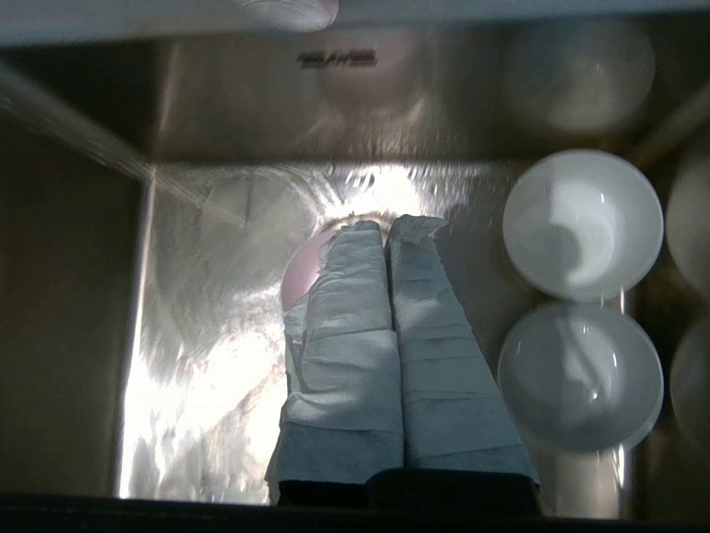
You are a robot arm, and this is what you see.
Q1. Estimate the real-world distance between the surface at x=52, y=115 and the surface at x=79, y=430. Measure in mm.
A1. The surface at x=52, y=115 and the surface at x=79, y=430 sit about 278mm from each other.

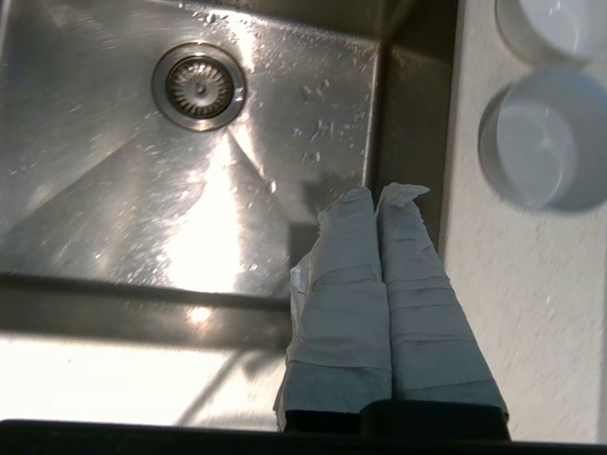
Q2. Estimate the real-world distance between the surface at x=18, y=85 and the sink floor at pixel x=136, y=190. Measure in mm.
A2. The surface at x=18, y=85 and the sink floor at pixel x=136, y=190 sit about 192mm from each other.

